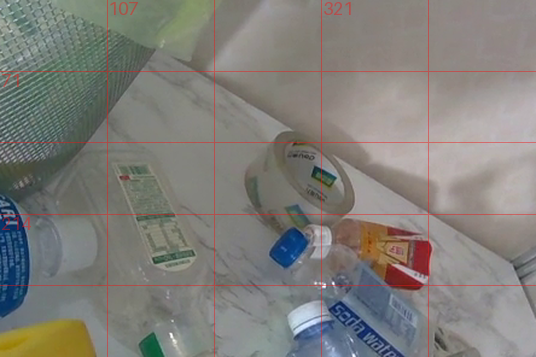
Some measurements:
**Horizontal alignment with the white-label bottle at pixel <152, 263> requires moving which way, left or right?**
left

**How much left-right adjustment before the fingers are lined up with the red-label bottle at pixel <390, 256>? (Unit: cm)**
right: 5.4 centimetres

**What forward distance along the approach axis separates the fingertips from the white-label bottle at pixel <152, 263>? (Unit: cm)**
14.0 centimetres

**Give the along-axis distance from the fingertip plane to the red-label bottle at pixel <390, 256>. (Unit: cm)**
29.1 centimetres

